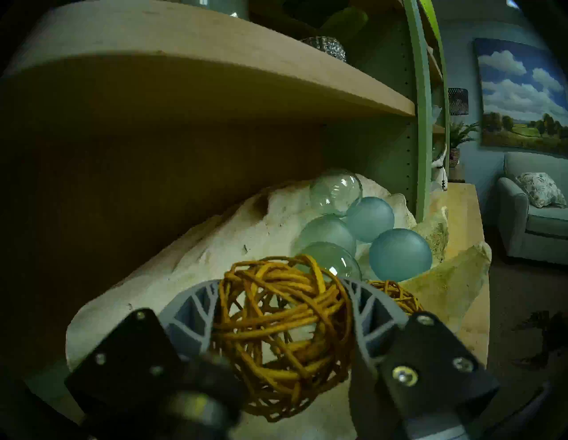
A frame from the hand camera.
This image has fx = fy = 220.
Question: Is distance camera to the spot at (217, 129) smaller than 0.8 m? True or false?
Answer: true

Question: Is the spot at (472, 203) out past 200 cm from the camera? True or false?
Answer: false

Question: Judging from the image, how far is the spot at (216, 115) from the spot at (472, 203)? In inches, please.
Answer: Roughly 40.7 in in a straight line.

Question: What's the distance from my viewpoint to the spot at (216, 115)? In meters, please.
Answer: About 0.264 m.

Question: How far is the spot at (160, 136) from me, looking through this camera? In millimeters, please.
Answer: 318 mm from the camera.

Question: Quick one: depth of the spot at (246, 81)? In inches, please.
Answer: About 5.4 in from the camera.

